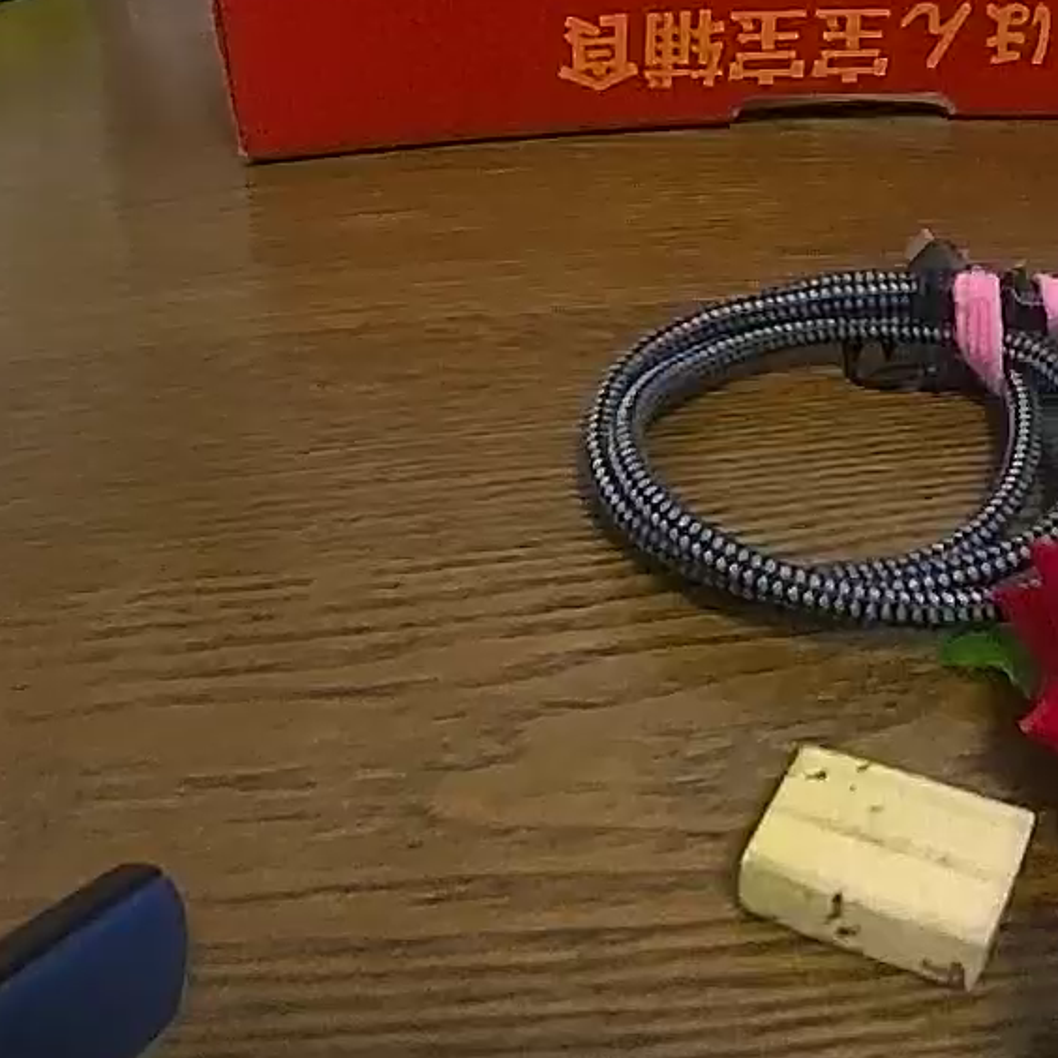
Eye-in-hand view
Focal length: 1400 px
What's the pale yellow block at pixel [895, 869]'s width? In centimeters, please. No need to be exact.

3 centimeters.

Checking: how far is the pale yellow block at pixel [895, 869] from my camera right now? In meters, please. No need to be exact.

0.16 meters.

